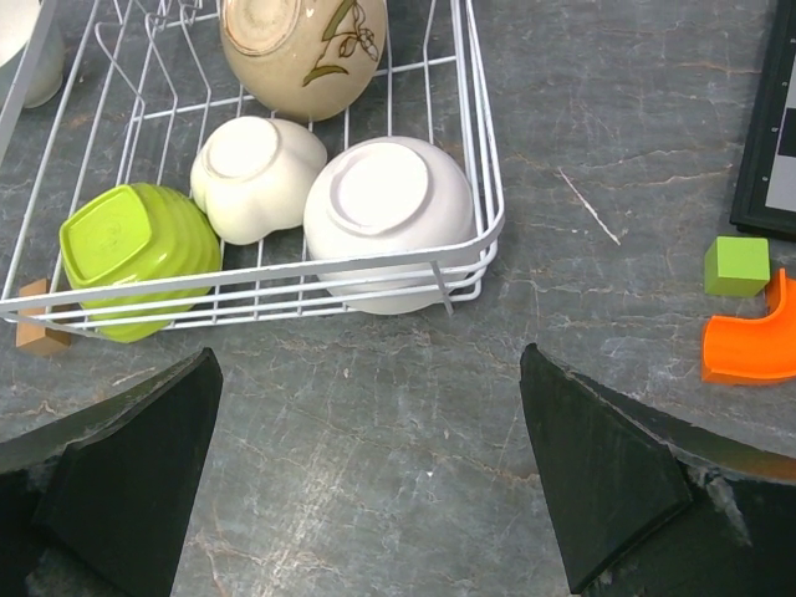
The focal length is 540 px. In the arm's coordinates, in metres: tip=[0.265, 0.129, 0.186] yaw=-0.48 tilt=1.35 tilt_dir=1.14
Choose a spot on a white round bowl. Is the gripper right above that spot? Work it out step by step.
White round bowl: at (389, 199)
Where the gripper would land: (443, 462)
Gap right in the image ≈ -0.012 m
Gap up in the image ≈ 0.125 m
Image right, in the arm's axes = (cos(yaw), sin(yaw)) = (cos(-0.48), sin(-0.48)) = (0.887, -0.462)
Image up, in the arm's axes = (-sin(yaw), cos(yaw)) = (0.462, 0.887)
Move = gap right × image right + gap up × image up = -0.012 × (0.887, -0.462) + 0.125 × (0.462, 0.887) = (0.047, 0.116) m
Goal = tip + move = (0.265, 0.129) + (0.047, 0.116) = (0.312, 0.245) m
Distance to move = √(0.047² + 0.116²) = 0.125 m
Lined up (within 0.02 m)? 0.125 ≥ 0.02, so no
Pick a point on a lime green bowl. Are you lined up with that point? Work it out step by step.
Lime green bowl: at (137, 236)
Where the gripper would land: (443, 462)
Gap right in the image ≈ -0.173 m
Gap up in the image ≈ 0.130 m
Image right, in the arm's axes = (cos(yaw), sin(yaw)) = (cos(-0.48), sin(-0.48)) = (0.887, -0.462)
Image up, in the arm's axes = (-sin(yaw), cos(yaw)) = (0.462, 0.887)
Move = gap right × image right + gap up × image up = -0.173 × (0.887, -0.462) + 0.130 × (0.462, 0.887) = (-0.093, 0.195) m
Goal = tip + move = (0.265, 0.129) + (-0.093, 0.195) = (0.172, 0.324) m
Distance to move = √((-0.093)² + 0.195²) = 0.216 m
Lined up (within 0.02 m)? 0.216 ≥ 0.02, so no
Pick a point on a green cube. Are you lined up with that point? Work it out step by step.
Green cube: at (738, 276)
Where the gripper would land: (443, 462)
Gap right in the image ≈ 0.164 m
Gap up in the image ≈ 0.083 m
Image right, in the arm's axes = (cos(yaw), sin(yaw)) = (cos(-0.48), sin(-0.48)) = (0.887, -0.462)
Image up, in the arm's axes = (-sin(yaw), cos(yaw)) = (0.462, 0.887)
Move = gap right × image right + gap up × image up = 0.164 × (0.887, -0.462) + 0.083 × (0.462, 0.887) = (0.184, -0.002) m
Goal = tip + move = (0.265, 0.129) + (0.184, -0.002) = (0.449, 0.127) m
Distance to move = √(0.184² + (-0.002)²) = 0.184 m
Lined up (within 0.02 m)? 0.184 ≥ 0.02, so no
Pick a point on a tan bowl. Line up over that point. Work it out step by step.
Tan bowl: at (301, 44)
Where the gripper would land: (443, 462)
Gap right in the image ≈ -0.062 m
Gap up in the image ≈ 0.237 m
Image right, in the arm's axes = (cos(yaw), sin(yaw)) = (cos(-0.48), sin(-0.48)) = (0.887, -0.462)
Image up, in the arm's axes = (-sin(yaw), cos(yaw)) = (0.462, 0.887)
Move = gap right × image right + gap up × image up = -0.062 × (0.887, -0.462) + 0.237 × (0.462, 0.887) = (0.054, 0.239) m
Goal = tip + move = (0.265, 0.129) + (0.054, 0.239) = (0.319, 0.368) m
Distance to move = √(0.054² + 0.239²) = 0.245 m
Already lined up (within 0.02 m)? 0.245 ≥ 0.02, so no
